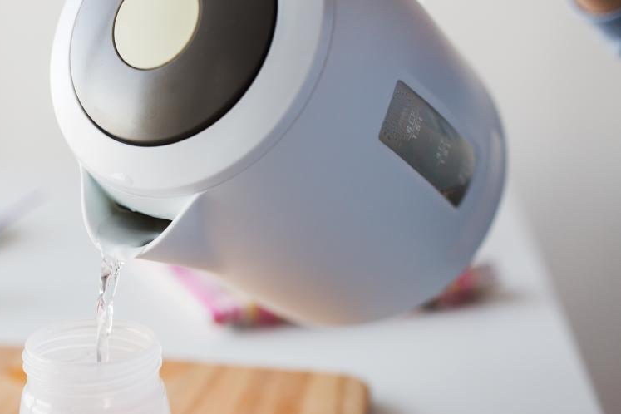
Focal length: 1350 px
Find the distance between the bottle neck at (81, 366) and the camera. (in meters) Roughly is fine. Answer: 0.56
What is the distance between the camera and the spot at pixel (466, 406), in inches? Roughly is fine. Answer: 30
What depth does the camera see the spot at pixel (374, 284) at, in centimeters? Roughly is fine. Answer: 62
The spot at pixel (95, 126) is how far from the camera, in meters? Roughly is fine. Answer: 0.56
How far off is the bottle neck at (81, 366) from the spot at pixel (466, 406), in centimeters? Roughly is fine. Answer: 29
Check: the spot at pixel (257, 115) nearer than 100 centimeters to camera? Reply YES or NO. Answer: YES
